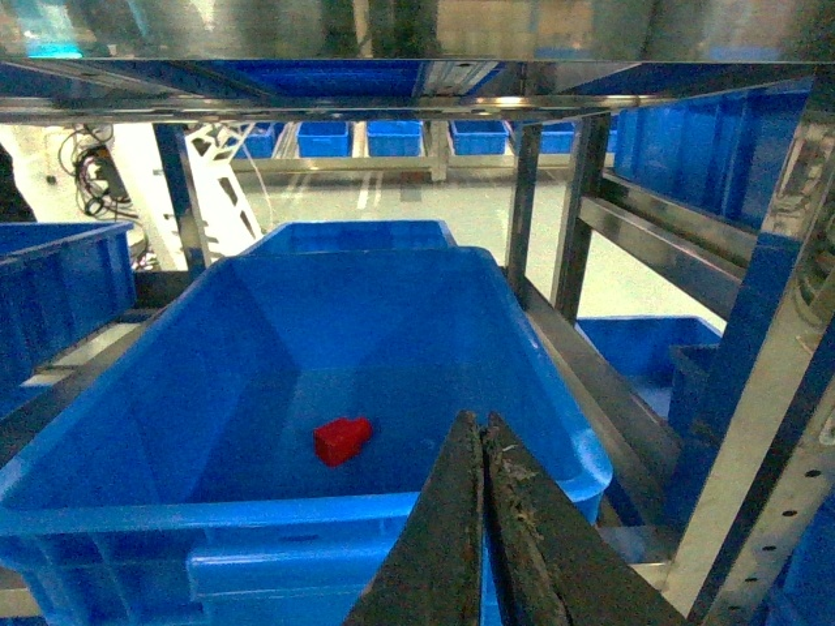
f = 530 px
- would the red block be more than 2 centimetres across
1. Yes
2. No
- 1
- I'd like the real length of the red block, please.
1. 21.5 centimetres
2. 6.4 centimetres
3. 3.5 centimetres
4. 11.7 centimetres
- 2
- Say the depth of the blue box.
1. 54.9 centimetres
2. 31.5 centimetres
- 2
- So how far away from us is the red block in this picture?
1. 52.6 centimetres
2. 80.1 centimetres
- 1
